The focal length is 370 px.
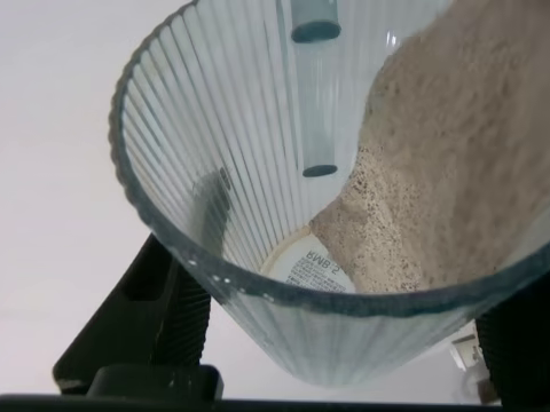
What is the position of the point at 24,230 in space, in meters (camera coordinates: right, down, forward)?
(-0.220, 0.022, 0.343)

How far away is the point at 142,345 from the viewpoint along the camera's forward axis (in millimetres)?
71

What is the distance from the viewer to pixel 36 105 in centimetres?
28.8

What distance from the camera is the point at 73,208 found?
0.33 metres

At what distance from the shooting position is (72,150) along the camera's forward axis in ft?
1.00

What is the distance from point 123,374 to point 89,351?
0.041 ft

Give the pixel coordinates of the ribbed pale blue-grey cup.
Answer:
[287,172]

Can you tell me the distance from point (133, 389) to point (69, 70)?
0.28m

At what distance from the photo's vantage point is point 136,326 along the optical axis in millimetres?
74

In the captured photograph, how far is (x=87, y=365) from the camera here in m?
0.07

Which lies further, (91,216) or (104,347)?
(91,216)

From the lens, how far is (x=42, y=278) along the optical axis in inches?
14.44

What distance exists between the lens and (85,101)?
284 mm

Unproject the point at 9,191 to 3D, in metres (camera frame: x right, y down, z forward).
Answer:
(-0.222, -0.012, 0.327)

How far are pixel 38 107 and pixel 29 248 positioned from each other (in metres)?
0.14

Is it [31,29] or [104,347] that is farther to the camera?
[31,29]

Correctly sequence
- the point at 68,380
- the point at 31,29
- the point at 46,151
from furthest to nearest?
1. the point at 46,151
2. the point at 31,29
3. the point at 68,380

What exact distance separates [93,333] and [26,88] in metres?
0.28
